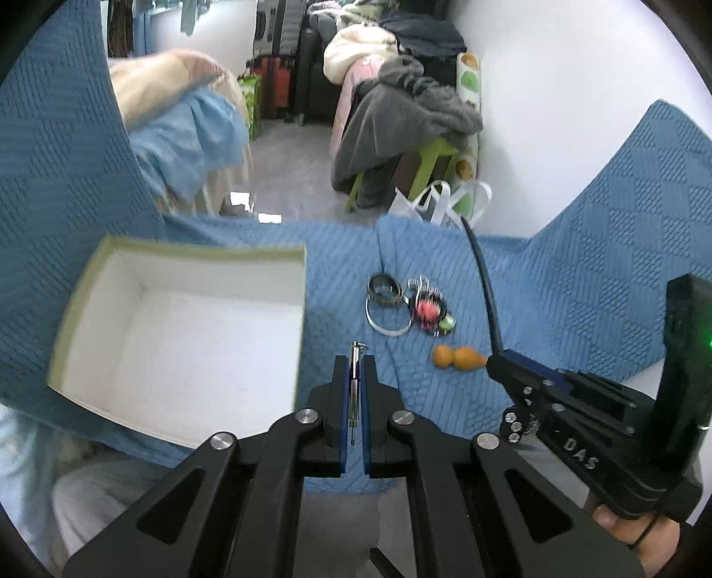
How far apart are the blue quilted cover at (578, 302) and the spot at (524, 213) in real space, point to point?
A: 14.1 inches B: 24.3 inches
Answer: A: 14.1 inches
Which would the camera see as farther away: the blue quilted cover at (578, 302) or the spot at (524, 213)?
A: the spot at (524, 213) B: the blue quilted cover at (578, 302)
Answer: A: the spot at (524, 213)
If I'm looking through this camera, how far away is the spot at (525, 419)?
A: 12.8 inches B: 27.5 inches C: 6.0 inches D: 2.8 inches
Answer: C: 6.0 inches
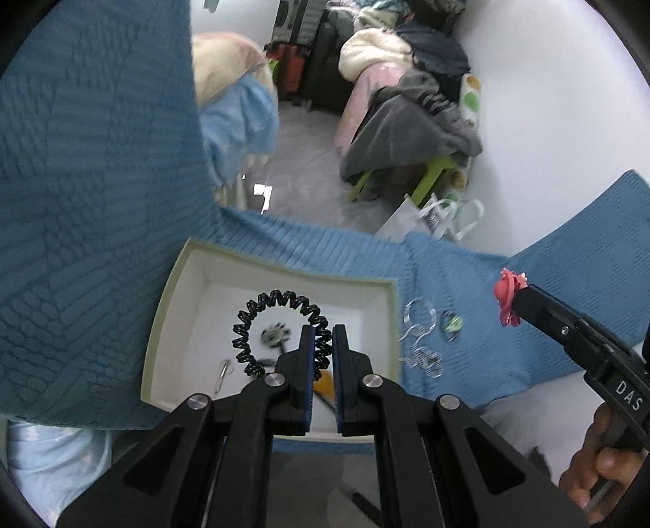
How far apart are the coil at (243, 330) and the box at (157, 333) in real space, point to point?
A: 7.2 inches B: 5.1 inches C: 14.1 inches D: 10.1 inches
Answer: B: 5.1 inches
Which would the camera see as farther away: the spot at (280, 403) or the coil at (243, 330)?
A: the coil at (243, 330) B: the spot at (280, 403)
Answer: A: the coil at (243, 330)
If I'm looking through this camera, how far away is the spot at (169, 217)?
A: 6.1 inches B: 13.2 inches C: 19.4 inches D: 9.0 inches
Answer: D: 9.0 inches
